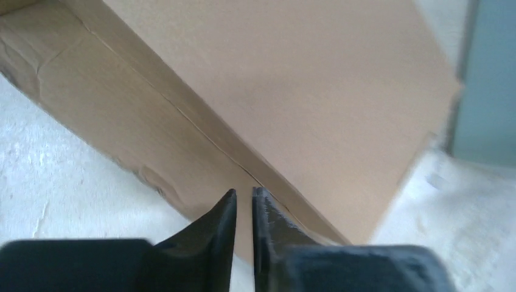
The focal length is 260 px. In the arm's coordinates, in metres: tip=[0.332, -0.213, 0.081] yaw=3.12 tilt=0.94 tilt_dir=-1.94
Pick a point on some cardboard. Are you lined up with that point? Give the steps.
Cardboard: pixel (298, 104)
Going straight down, the gripper lands at: (221, 182)
Error right in the picture ≈ 0.033 m
Error up in the picture ≈ 0.052 m
Picture right, in the arm's axes = (cos(yaw), sin(yaw)) = (cos(3.12), sin(3.12)) = (-1.000, 0.022)
Picture up, in the arm's axes = (-sin(yaw), cos(yaw)) = (-0.022, -1.000)
Move = error right · picture right + error up · picture up = 0.033 · (-1.000, 0.022) + 0.052 · (-0.022, -1.000) = (-0.034, -0.051) m
Target = tip + move = (0.332, -0.213) + (-0.034, -0.051) = (0.298, -0.264) m
Length of the move = √((-0.034)² + (-0.051)²) = 0.061 m
Lined up (within 0.02 m)? 0.061 ≥ 0.02, so no
